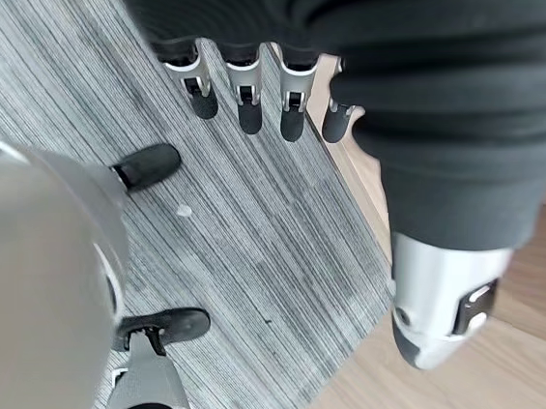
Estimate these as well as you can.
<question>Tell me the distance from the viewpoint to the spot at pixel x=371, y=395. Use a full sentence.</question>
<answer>Along the camera's viewing axis, the spot at pixel x=371, y=395 is 58.7 cm out.</answer>
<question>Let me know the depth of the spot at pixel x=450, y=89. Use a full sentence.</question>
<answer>The spot at pixel x=450, y=89 is at a depth of 4.8 cm.</answer>
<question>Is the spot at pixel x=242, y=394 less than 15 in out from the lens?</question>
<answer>No</answer>
